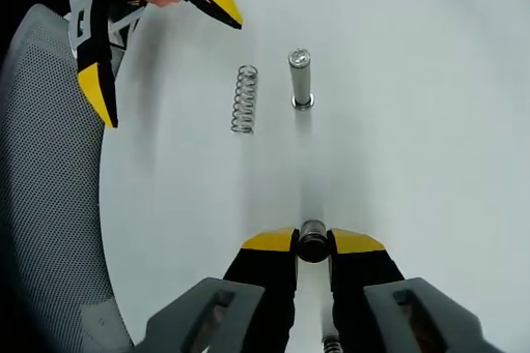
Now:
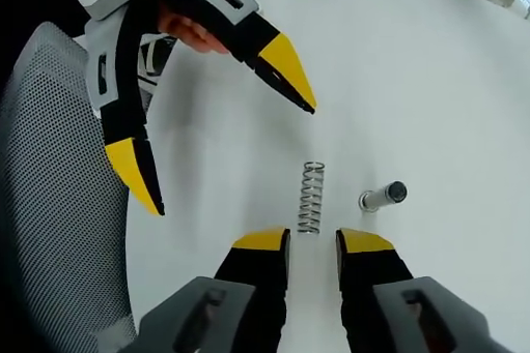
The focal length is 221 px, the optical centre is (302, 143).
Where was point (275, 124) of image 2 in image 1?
[224, 54]
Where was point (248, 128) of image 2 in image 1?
[200, 61]
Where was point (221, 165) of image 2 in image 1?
[176, 94]
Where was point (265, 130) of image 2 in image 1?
[214, 60]
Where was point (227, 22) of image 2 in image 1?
out of view
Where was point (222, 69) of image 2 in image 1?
[183, 21]
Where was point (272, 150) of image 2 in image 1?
[219, 74]
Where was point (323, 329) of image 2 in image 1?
hidden
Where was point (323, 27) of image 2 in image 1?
out of view
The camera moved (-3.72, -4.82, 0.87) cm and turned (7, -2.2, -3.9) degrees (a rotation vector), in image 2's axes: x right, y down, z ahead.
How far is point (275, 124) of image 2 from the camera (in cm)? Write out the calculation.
Match in image 1: (224, 54)
Lens distortion: too large to triangulate
Depth by eye ≈ 18.6 cm
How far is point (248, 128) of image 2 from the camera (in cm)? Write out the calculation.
Match in image 1: (200, 61)
Lens distortion: too large to triangulate
Depth by eye ≈ 18.5 cm
